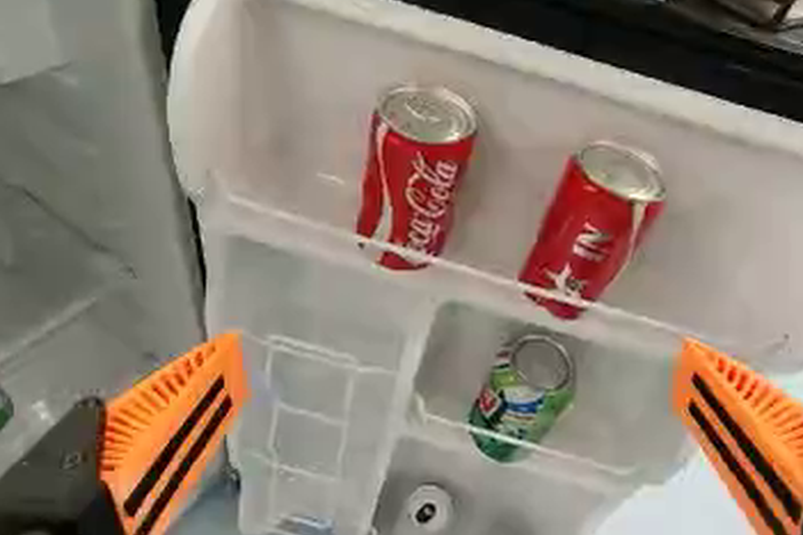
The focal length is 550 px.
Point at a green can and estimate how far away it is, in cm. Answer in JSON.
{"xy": [525, 398], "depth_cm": 41.0}
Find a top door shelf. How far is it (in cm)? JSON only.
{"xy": [753, 209], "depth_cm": 33.3}
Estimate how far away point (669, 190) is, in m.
0.336
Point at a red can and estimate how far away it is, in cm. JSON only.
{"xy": [417, 179], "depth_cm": 29.1}
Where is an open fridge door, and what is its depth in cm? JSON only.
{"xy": [536, 1], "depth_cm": 27.9}
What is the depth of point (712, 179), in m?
0.326
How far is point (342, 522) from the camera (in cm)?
65.2
